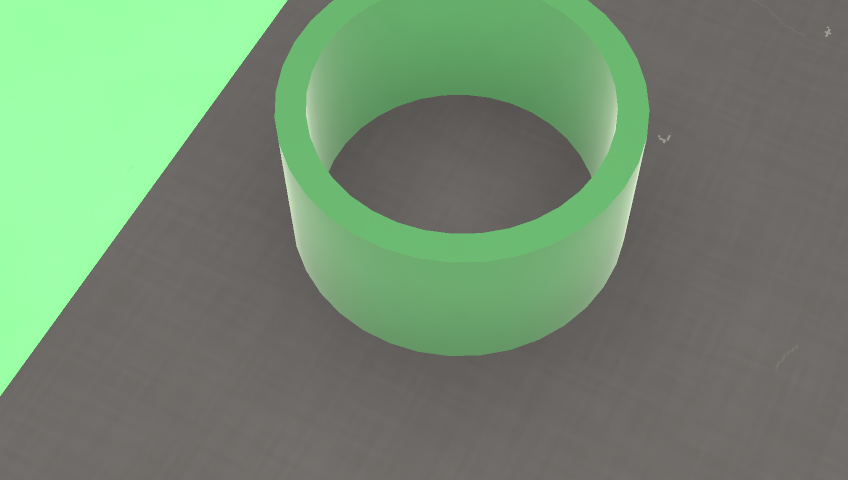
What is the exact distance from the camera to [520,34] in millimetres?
369

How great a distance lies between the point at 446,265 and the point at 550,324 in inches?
1.94

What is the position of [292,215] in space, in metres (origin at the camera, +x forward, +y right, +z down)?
(0.356, -0.034, -0.006)

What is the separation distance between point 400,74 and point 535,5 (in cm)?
4.7

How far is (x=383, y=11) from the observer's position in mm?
359

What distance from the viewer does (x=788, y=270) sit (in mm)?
368

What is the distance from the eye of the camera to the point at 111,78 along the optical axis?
1.326 ft

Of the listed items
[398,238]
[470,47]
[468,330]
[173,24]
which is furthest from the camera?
[173,24]

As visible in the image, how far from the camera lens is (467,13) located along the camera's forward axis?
36.8 cm

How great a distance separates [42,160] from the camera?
1.278 feet

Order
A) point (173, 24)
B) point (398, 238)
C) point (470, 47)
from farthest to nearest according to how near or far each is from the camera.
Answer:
point (173, 24) → point (470, 47) → point (398, 238)

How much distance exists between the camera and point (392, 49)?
1.226ft

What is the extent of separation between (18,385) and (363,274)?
95 mm

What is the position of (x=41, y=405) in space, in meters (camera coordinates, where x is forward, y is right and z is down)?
(0.349, -0.097, 0.042)

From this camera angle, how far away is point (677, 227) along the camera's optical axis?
0.375 m

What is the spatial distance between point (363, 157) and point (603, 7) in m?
0.089

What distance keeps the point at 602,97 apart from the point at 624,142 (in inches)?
1.06

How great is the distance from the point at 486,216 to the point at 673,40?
3.27 inches

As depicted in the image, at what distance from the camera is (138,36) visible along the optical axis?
0.412m

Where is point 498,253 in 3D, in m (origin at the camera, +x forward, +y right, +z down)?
(0.315, 0.017, 0.003)

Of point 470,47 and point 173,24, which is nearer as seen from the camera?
point 470,47

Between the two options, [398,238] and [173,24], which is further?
[173,24]
